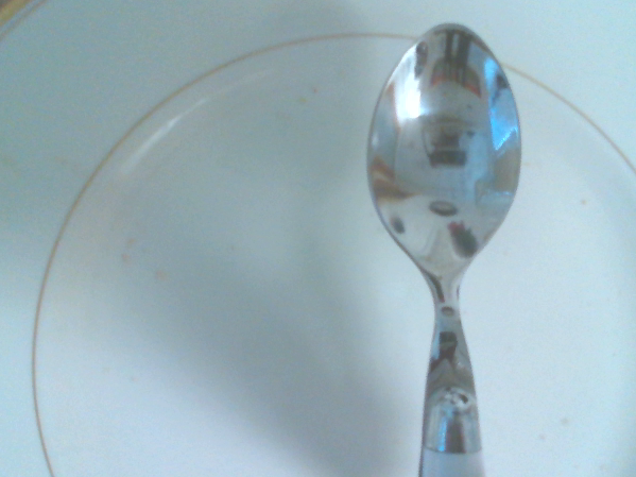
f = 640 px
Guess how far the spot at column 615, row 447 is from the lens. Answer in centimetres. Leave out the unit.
16.9
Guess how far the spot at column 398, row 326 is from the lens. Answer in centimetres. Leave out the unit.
16.9
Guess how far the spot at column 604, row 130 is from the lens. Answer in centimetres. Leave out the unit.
17.5
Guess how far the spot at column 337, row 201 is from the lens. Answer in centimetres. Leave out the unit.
17.2
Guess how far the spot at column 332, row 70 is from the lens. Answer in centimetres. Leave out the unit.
17.6
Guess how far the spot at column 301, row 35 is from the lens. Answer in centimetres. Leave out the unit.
17.2
